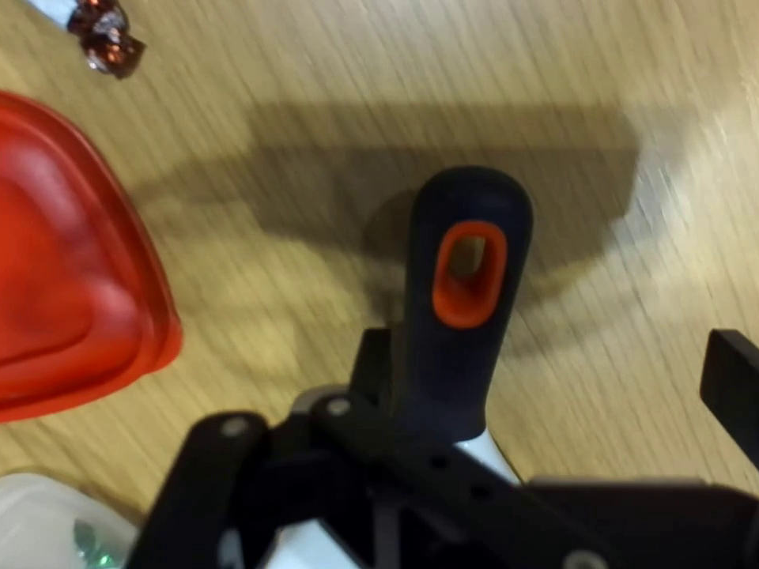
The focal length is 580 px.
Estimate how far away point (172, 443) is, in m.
0.243
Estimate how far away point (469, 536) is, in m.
0.077
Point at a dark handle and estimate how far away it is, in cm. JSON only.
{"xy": [448, 371], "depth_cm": 20.1}
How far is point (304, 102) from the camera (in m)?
0.191
